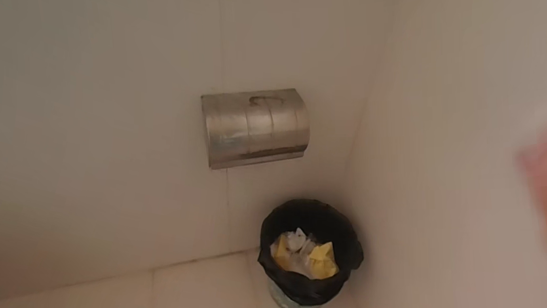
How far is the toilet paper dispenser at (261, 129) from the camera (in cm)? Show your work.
Edge pixels: (205, 135), (309, 122)
True size ≈ 22.2 cm
Apparent size = √((309 − 205)² + (135 − 122)²) = 105 px
Focal length ≈ 320 px
Depth = focal length × true size ÷ apparent size = 320 × 22.2 ÷ 105 = 67.7 cm
